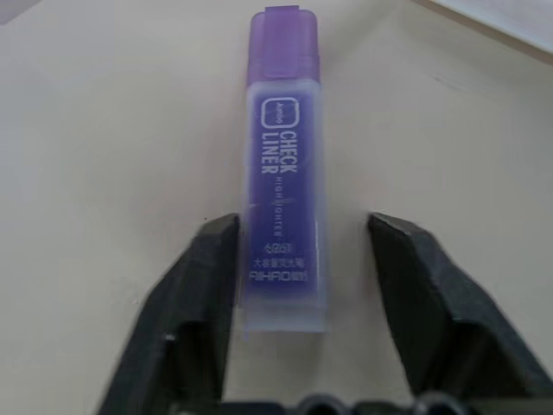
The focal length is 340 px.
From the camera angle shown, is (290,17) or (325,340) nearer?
(325,340)

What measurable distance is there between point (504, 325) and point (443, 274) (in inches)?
0.53

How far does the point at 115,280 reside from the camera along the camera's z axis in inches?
4.13

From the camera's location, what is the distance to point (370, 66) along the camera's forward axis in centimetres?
12.5

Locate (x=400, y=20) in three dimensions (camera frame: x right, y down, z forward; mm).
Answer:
(49, -73, 131)

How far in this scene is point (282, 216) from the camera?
9.4 centimetres

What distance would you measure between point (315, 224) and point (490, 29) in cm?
10.2

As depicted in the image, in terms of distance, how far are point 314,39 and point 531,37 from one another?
77 millimetres

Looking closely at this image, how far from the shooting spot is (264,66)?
11.3 centimetres

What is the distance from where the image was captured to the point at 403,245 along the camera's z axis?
83 mm

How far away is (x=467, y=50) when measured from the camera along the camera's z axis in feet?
0.399

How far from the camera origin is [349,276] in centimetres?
9.5

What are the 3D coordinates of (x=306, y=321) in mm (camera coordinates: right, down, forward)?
(8, 29, 90)

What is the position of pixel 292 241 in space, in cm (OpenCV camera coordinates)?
(0.5, 0.9, 9.1)

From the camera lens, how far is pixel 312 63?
0.361 ft

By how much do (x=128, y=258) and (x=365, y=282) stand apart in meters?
0.072

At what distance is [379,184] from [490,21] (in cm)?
8.0

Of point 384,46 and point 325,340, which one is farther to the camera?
point 384,46

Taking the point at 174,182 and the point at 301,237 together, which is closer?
the point at 301,237

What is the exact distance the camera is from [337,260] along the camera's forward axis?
0.320ft

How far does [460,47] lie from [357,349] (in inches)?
4.37
